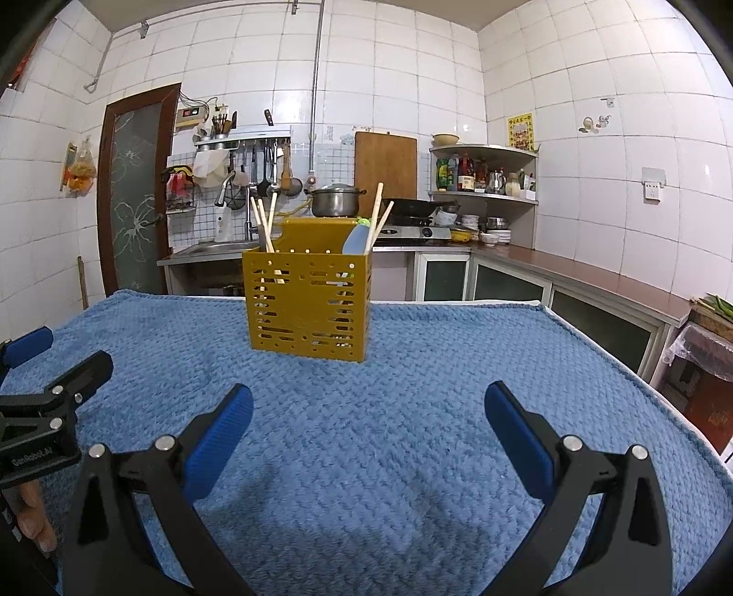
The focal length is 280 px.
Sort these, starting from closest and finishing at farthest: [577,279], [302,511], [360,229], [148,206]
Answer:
[302,511] < [360,229] < [577,279] < [148,206]

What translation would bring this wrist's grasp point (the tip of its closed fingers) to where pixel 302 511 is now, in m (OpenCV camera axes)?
(-0.044, 0.103, 0.017)

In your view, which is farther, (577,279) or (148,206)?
(148,206)

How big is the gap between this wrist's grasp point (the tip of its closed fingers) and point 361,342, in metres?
0.201

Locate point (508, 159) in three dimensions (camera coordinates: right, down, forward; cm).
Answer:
(94.9, -94.9, 155.0)

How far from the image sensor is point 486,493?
158 mm

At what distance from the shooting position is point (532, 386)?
11.04 inches

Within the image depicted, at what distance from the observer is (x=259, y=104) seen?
133.8 centimetres

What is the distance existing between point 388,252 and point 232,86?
1.471 m

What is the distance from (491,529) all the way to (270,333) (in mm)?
316

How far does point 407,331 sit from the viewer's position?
0.423 meters

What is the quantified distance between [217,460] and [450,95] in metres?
2.326

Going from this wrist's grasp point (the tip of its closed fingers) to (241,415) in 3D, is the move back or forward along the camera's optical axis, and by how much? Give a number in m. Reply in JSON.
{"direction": "back", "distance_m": 0.035}

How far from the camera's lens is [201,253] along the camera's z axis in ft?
3.507

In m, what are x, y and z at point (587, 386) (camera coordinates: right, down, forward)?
(0.279, 0.108, 0.265)

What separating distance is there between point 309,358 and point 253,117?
1.689 meters

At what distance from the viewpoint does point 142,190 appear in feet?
4.211

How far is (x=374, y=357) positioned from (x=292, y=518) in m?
0.226

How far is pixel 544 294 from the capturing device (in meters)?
0.938

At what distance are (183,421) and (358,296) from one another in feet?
0.745

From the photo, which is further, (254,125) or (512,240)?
(512,240)

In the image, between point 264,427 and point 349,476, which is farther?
point 264,427

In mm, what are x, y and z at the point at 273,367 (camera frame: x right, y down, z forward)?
(-110, 77, 312)

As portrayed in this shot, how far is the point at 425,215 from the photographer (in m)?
1.450

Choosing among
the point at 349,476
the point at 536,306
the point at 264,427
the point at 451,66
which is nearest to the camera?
the point at 349,476

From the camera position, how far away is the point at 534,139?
137.2 centimetres

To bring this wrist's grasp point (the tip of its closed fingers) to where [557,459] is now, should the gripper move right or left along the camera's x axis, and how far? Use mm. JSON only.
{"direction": "right", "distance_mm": 52}
